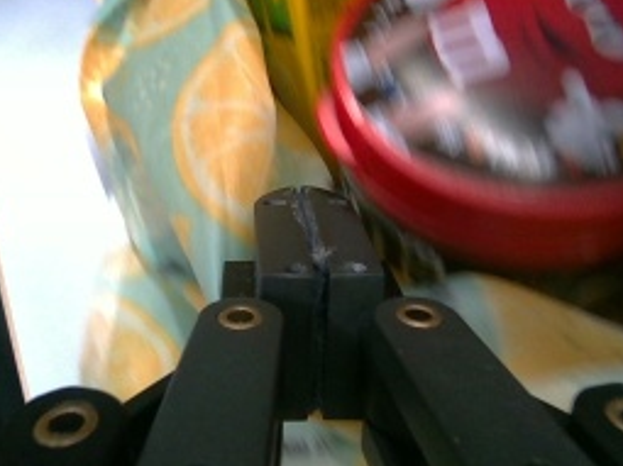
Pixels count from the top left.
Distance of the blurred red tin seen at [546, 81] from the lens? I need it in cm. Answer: Approx. 8.0 cm
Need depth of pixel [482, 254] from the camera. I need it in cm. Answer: Approx. 8.6 cm
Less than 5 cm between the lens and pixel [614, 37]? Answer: No
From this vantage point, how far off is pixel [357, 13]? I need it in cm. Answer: Approx. 9.7 cm
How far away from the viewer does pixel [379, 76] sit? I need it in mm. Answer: Approx. 88 mm
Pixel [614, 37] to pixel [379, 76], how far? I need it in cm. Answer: Approx. 3.5 cm
